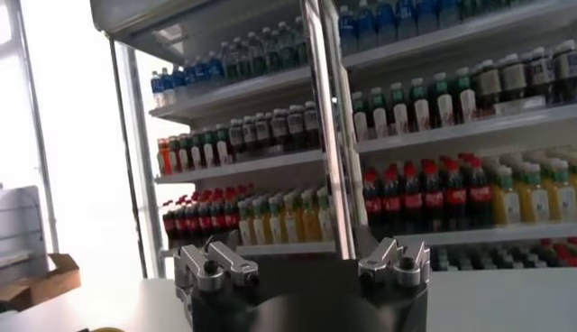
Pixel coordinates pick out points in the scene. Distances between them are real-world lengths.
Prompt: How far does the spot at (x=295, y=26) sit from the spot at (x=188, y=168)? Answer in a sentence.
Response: The actual distance between the spot at (x=188, y=168) and the spot at (x=295, y=26) is close to 0.81m.

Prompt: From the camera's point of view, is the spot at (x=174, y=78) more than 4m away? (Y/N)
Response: N

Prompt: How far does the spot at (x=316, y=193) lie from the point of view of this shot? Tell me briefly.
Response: The depth at the spot at (x=316, y=193) is 1.23m.

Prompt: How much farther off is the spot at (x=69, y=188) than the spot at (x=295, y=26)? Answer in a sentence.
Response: Relative to the spot at (x=295, y=26), the spot at (x=69, y=188) is further back by 1.42m.

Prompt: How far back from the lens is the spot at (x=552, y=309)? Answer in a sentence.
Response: The estimated depth of the spot at (x=552, y=309) from the camera is 0.40m.

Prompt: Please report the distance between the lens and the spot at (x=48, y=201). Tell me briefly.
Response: Measured from the camera, the spot at (x=48, y=201) is 2.78m away.

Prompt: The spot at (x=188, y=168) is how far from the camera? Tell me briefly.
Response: The spot at (x=188, y=168) lies at roughly 1.44m from the camera.

